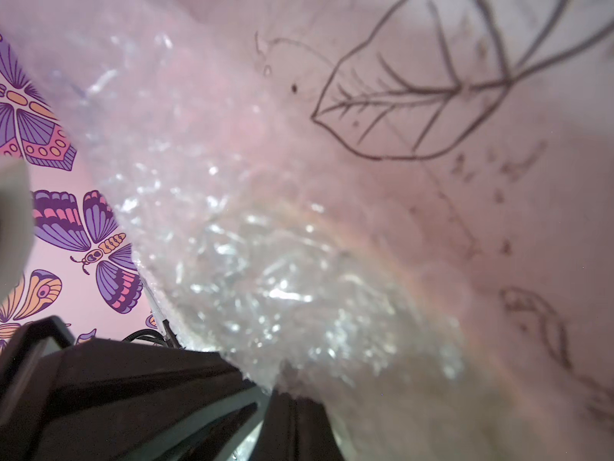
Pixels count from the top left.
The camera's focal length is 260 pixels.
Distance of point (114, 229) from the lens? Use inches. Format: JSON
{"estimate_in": 21.9}

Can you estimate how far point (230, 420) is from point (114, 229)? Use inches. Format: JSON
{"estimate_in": 23.9}

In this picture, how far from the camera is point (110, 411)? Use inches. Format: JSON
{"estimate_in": 3.1}

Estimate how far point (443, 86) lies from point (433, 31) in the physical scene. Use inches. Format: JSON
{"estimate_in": 0.3}

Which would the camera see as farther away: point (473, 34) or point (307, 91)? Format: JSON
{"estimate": "point (307, 91)"}

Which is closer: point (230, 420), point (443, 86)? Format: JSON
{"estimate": "point (443, 86)"}

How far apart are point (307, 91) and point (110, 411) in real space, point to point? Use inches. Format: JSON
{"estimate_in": 4.1}

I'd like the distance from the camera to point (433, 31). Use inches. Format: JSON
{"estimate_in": 1.7}

